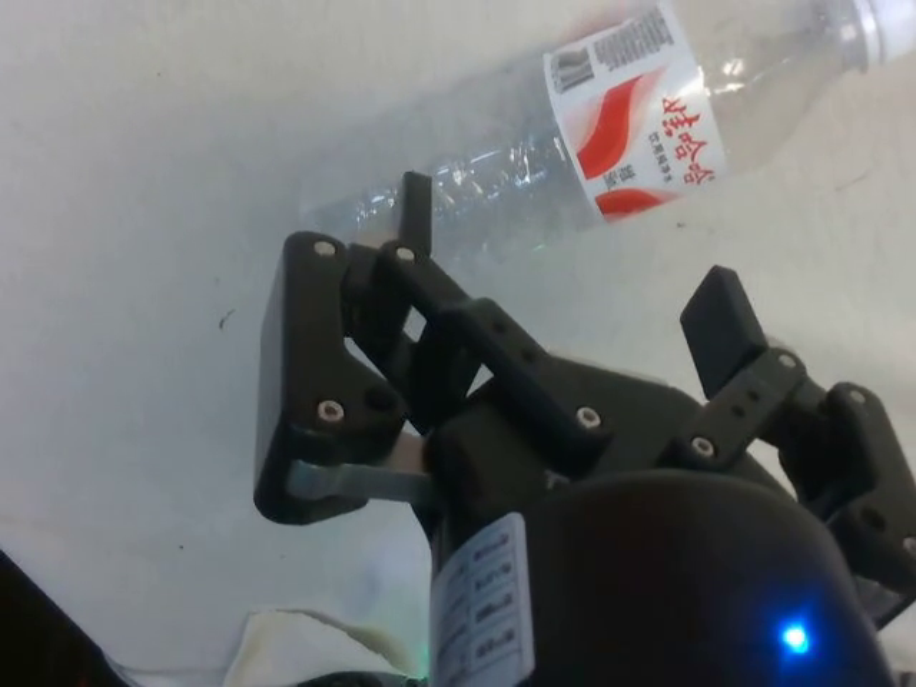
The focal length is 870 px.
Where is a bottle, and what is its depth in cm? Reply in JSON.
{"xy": [631, 128], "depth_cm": 29.4}
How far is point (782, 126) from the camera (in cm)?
30.8
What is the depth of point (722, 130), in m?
0.30
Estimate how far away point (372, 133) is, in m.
0.36
